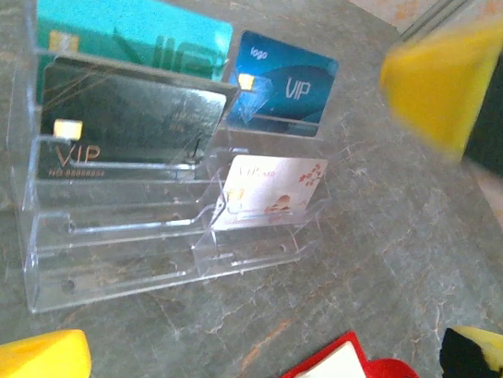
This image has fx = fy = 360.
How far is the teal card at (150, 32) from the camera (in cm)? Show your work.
Physical size ≈ 9.0 cm
Edge pixels: (36, 18), (230, 43)
Size in pixels = √((230 − 36)² + (43 − 18)²) = 196 px
Depth = focal length × physical size ÷ size in pixels = 360 × 9.0 ÷ 196 = 16.5 cm
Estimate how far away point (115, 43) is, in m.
0.162
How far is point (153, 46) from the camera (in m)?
0.173
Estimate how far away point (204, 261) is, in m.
0.252
